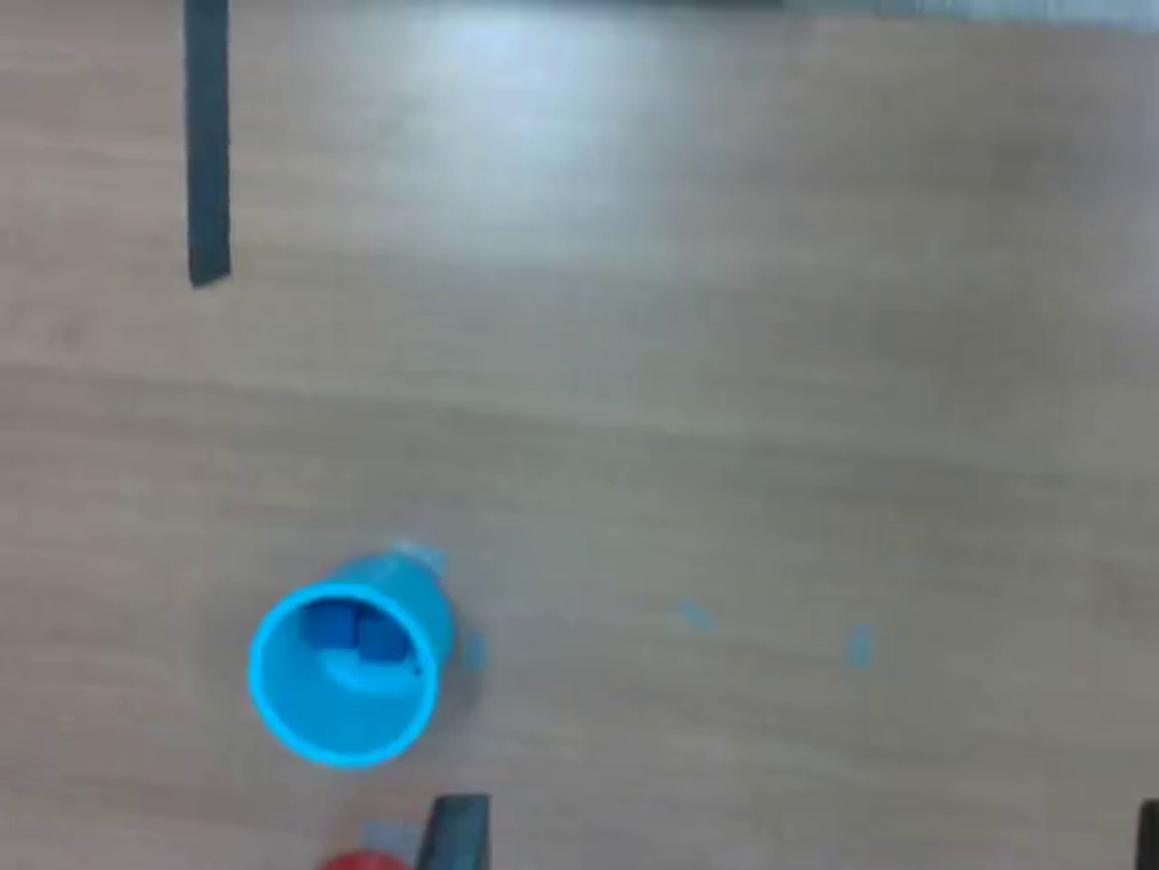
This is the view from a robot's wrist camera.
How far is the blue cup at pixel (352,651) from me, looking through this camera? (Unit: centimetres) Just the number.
64.3
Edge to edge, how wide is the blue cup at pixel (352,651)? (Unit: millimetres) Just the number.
106
